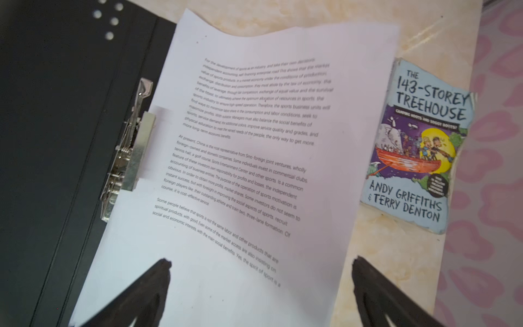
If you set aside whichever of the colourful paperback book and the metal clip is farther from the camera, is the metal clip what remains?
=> yes
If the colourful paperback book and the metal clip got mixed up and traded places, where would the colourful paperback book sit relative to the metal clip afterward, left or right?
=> left
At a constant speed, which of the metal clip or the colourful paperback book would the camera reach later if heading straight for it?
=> the colourful paperback book
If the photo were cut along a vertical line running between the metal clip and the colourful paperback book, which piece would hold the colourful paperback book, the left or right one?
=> right
